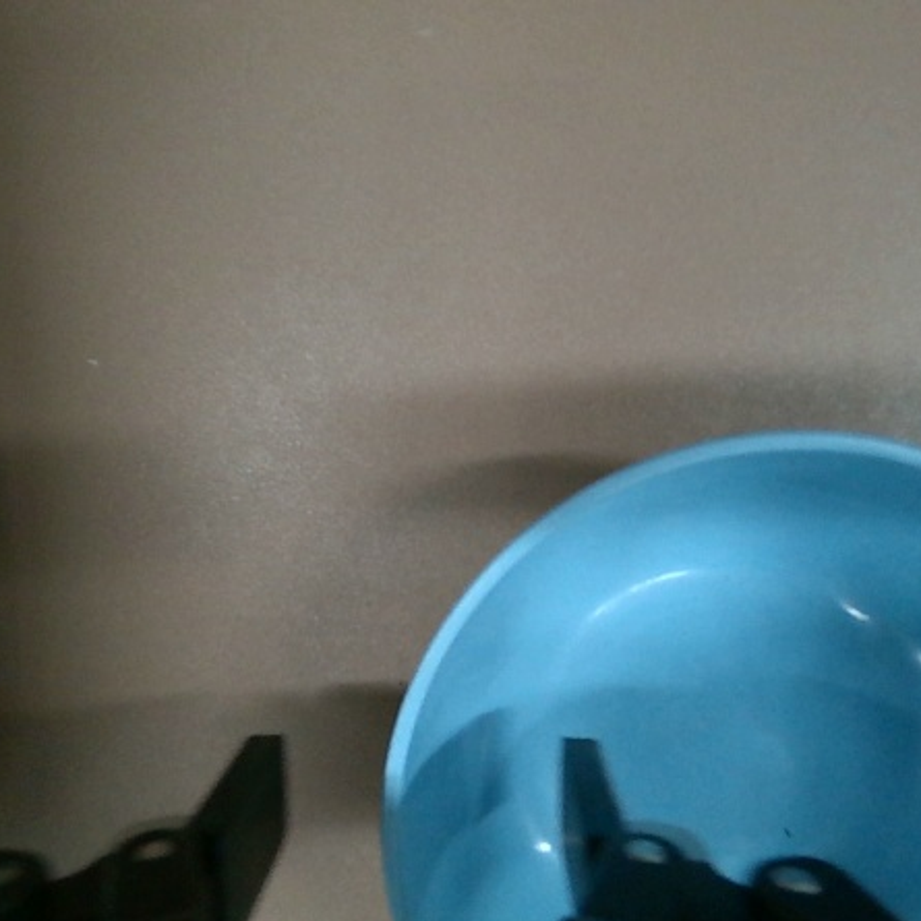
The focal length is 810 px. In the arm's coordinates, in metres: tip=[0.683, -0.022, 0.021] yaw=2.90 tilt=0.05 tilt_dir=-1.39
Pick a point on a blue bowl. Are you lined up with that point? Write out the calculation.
Blue bowl: at (773, 686)
Where the gripper would land: (419, 808)
Gap right in the picture ~ 0.075 m
Gap up in the picture ~ 0.022 m
Picture right, in the arm's axes = (cos(yaw), sin(yaw)) = (cos(2.90), sin(2.90)) = (-0.971, 0.239)
Picture up, in the arm's axes = (-sin(yaw), cos(yaw)) = (-0.239, -0.971)
Move = gap right * picture right + gap up * picture up = 0.075 * (-0.971, 0.239) + 0.022 * (-0.239, -0.971) = (-0.078, -0.003) m
Target = tip + move = (0.683, -0.022) + (-0.078, -0.003) = (0.605, -0.025) m
Length of the move = sqrt((-0.078)**2 + (-0.003)**2) = 0.078 m
Lined up (within 0.02 m)? 0.078 >= 0.02, so no
